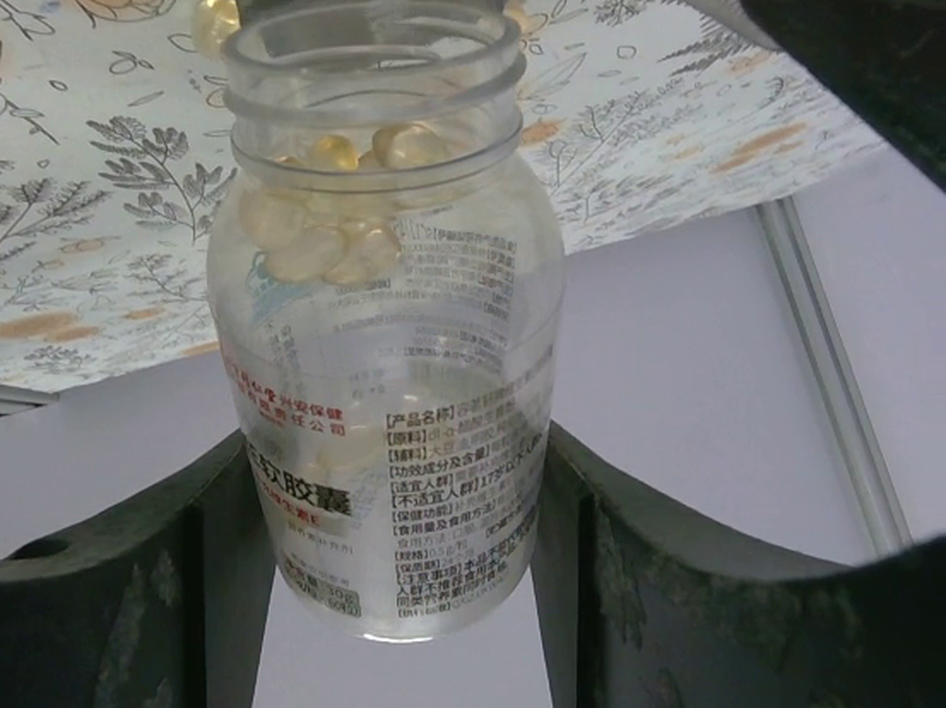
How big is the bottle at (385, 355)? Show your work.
Physical size ≈ 9.4 cm
Edge pixels: (385, 4), (385, 640)
Size in pixels = 640 − 4 = 636 px
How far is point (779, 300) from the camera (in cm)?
70.9
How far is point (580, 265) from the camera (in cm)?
66.1
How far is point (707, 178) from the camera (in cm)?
44.7
